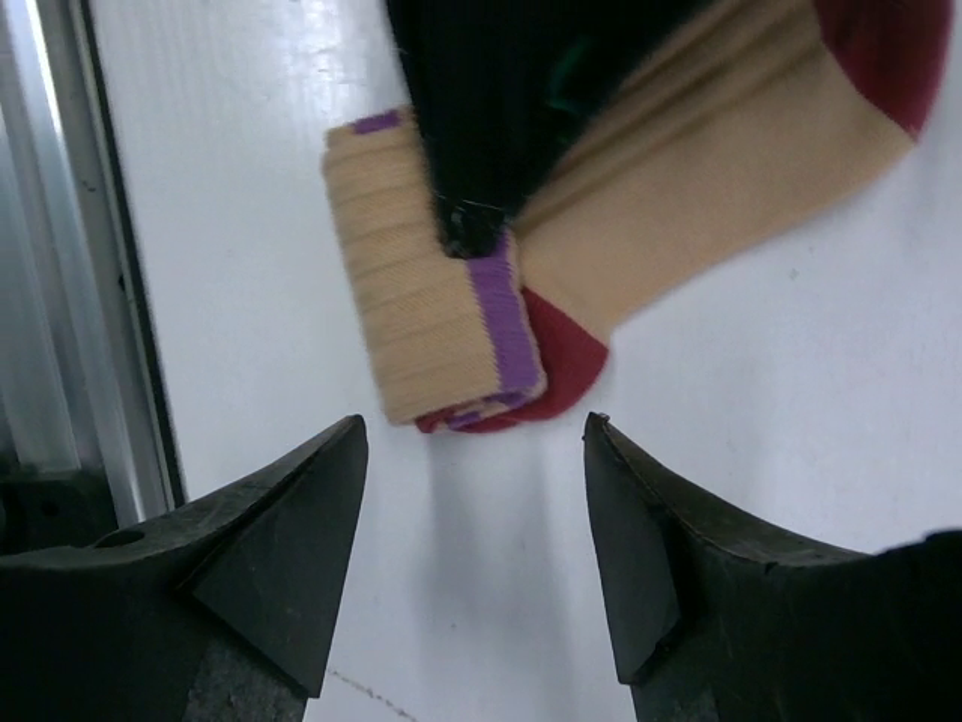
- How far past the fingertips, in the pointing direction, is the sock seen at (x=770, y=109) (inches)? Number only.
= 4
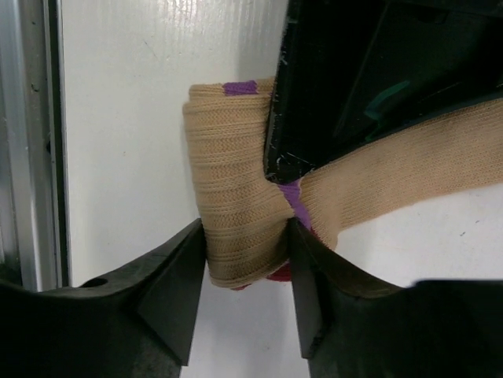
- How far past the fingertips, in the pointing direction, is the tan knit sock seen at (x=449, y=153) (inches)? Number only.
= 1
